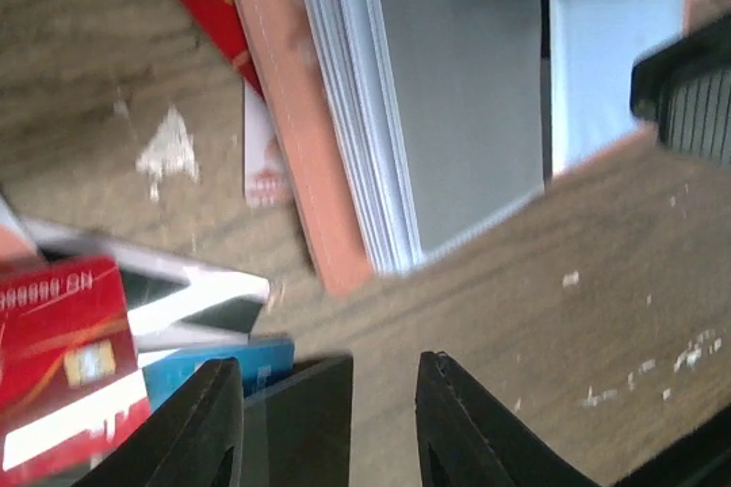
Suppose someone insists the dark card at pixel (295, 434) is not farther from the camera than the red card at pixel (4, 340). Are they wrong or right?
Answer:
Wrong
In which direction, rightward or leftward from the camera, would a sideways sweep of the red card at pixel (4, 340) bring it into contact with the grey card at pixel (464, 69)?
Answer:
Rightward
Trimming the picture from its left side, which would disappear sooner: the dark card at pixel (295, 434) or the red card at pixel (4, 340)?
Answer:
The red card
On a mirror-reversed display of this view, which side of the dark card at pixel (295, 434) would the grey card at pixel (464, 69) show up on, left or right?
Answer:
Left
